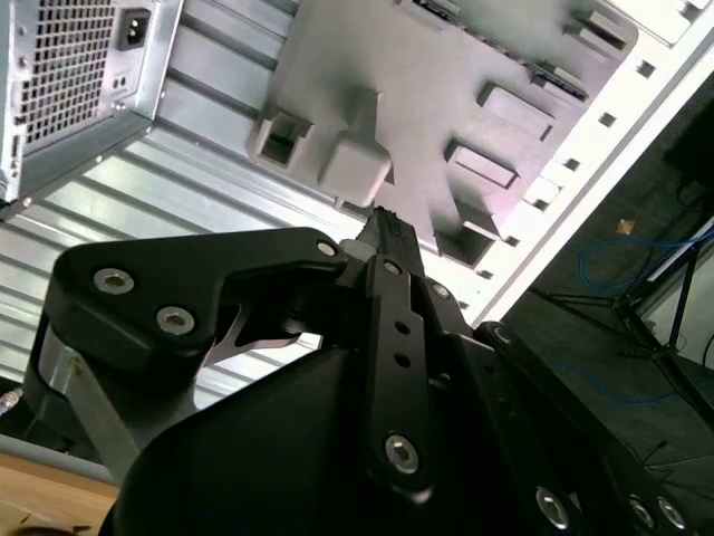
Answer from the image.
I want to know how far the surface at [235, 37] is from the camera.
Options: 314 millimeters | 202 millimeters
314 millimeters
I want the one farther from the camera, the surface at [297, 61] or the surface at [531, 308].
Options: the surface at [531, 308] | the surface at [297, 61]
the surface at [531, 308]
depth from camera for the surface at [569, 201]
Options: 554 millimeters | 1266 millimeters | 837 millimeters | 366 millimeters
366 millimeters
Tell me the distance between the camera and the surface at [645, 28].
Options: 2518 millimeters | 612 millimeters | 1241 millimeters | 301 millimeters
301 millimeters
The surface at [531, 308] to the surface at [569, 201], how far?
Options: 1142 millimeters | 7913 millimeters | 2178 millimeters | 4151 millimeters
1142 millimeters
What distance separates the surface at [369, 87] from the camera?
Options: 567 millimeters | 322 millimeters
322 millimeters
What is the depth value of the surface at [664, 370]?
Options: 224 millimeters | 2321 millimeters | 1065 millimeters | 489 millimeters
1065 millimeters
